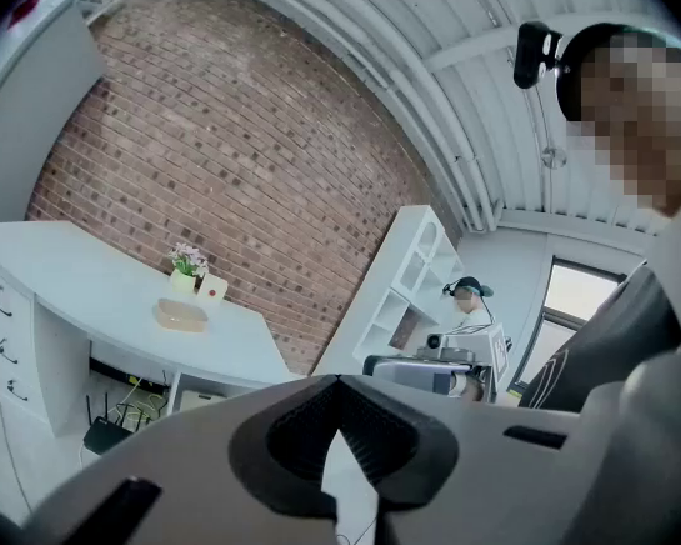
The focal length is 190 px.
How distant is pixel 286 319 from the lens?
1175 millimetres

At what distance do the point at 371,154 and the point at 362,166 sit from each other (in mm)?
142

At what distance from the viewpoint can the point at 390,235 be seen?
4.542 feet

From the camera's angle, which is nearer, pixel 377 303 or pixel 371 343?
pixel 377 303

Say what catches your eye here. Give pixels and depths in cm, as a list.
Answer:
- small container (180, 316): 45.6 cm

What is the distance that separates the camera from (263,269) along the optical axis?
103.9 centimetres

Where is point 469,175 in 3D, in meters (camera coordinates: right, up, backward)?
(1.287, 0.990, -1.577)

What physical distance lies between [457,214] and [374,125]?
1.501 meters

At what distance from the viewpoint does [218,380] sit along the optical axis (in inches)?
16.52

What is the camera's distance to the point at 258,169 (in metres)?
0.911

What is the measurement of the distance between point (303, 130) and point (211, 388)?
1527 millimetres

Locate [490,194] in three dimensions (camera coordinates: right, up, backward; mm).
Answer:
(1746, 935, -1789)

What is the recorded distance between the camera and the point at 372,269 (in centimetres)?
135.0

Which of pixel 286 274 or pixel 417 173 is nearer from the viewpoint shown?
pixel 286 274

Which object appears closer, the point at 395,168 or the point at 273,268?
the point at 273,268

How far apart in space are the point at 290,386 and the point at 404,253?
1.237 meters

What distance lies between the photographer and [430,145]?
1.395m

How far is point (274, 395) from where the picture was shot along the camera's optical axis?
0.244 ft
